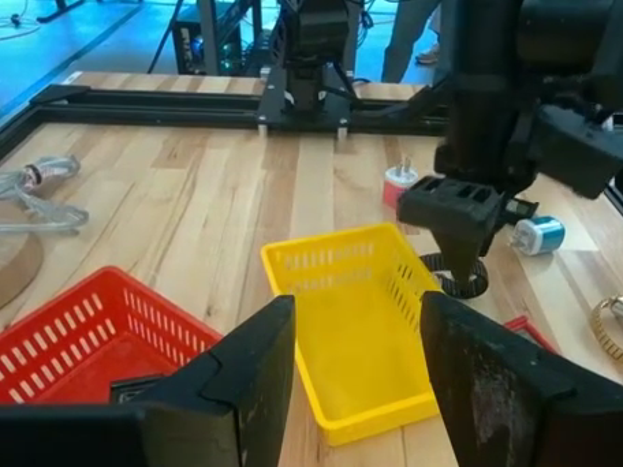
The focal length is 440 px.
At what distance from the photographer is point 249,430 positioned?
0.062m

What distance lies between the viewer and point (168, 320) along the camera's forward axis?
0.979 ft

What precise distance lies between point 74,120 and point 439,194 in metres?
0.561

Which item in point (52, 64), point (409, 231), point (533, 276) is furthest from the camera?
point (52, 64)

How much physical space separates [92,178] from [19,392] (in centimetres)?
29.1

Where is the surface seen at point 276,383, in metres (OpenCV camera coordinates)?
(-0.006, 0.027, 0.078)

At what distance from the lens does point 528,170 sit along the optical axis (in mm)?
290

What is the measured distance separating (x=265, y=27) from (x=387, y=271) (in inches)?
114.66

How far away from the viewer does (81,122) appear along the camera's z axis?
0.622 m

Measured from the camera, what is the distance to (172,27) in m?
2.357

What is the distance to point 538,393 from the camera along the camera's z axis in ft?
0.194

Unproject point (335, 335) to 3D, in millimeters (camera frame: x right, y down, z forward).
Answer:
(19, 80, 347)

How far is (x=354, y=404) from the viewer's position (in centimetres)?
30.2

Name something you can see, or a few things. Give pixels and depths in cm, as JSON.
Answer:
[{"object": "red basket", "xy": [62, 342], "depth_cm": 30.1}]

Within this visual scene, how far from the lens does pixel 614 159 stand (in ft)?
0.838

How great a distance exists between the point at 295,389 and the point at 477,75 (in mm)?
240

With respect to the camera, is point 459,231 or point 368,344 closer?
point 459,231
